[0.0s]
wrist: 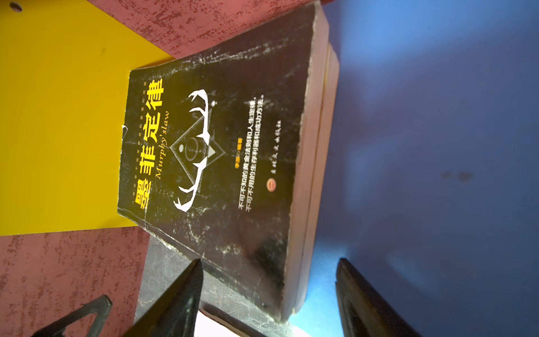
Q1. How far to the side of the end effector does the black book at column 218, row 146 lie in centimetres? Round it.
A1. Left by 3 centimeters.

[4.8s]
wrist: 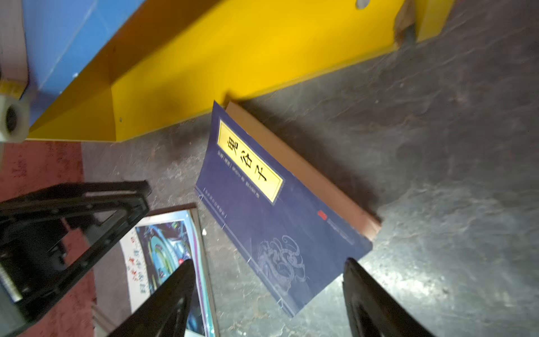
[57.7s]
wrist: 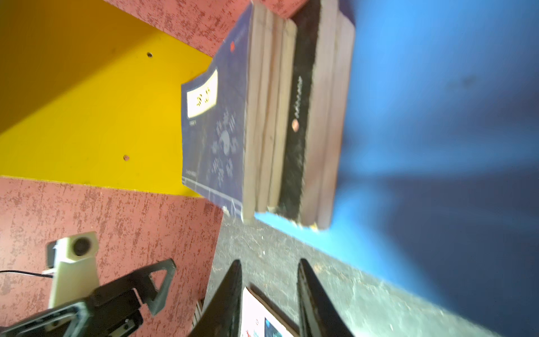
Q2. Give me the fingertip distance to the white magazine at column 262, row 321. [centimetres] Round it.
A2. 35 centimeters.

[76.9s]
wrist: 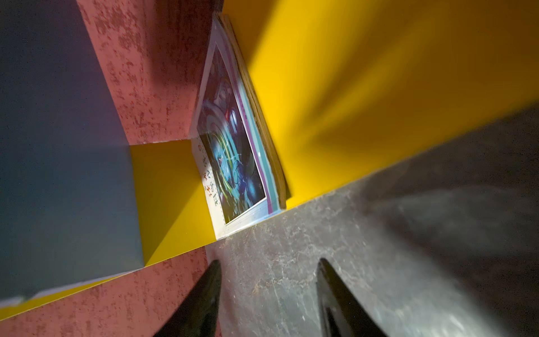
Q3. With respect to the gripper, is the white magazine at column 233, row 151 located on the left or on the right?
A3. Left.

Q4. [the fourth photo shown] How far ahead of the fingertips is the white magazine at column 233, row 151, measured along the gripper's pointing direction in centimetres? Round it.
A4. 13 centimeters.

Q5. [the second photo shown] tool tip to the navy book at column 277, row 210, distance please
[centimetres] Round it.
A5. 9 centimeters.

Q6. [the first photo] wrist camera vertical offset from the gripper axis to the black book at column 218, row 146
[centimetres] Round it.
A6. Up by 4 centimeters.

